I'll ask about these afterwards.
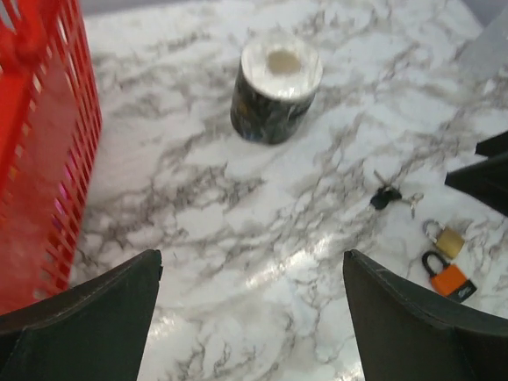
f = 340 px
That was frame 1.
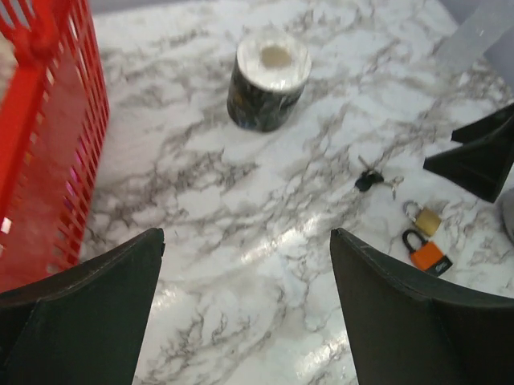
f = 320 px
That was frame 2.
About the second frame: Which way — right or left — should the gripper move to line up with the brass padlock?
right
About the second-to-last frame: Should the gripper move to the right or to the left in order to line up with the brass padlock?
right
